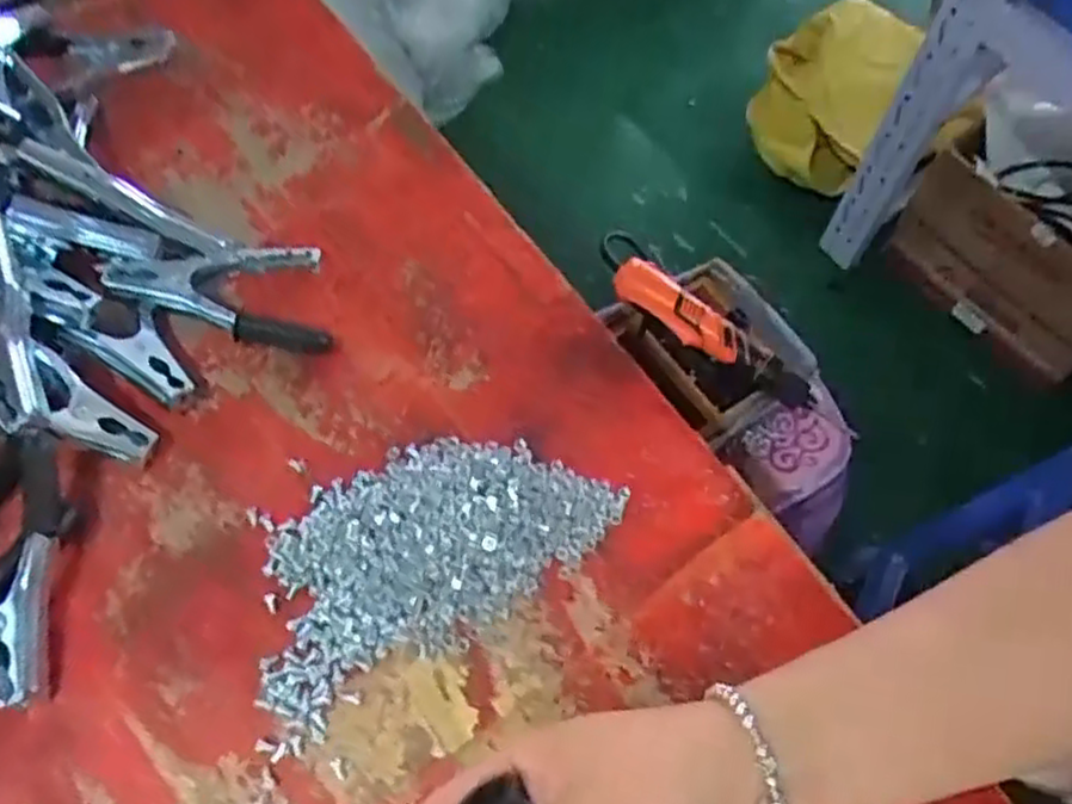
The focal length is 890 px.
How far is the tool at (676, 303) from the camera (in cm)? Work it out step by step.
Opposite edges: (617, 269), (739, 354)
Physical size across the line of sight: about 15.4 cm
Apparent size = sqrt((739 - 617)^2 + (354 - 269)^2) = 149 px
Depth = focal length * physical size / apparent size = 890 * 15.4 / 149 = 92.0 cm
